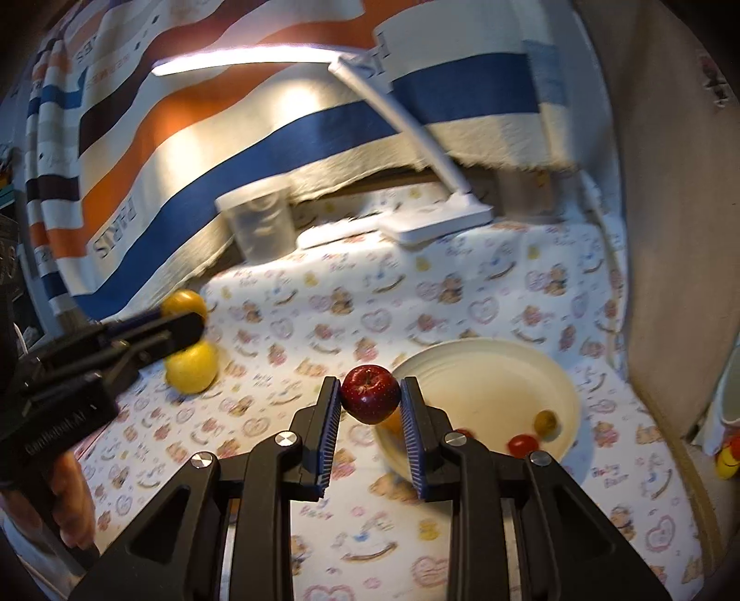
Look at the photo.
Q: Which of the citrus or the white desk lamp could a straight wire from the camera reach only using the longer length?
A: The white desk lamp.
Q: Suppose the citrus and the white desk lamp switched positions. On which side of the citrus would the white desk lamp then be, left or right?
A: Left.
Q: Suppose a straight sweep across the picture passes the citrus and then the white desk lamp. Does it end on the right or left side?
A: Right.
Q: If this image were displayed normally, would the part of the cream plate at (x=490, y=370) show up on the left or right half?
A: Right.
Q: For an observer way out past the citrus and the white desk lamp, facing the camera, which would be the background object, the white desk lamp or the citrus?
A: The citrus.
